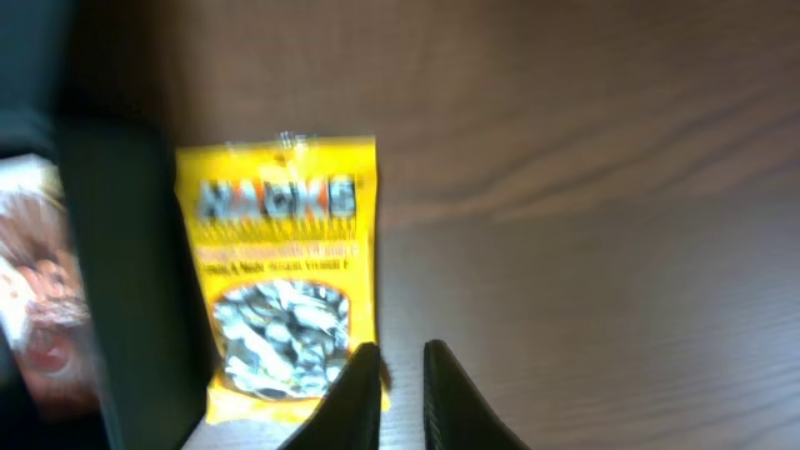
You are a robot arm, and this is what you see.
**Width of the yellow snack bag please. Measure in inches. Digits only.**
3.8

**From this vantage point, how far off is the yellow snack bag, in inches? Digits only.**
9.1

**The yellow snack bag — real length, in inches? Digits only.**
6.6

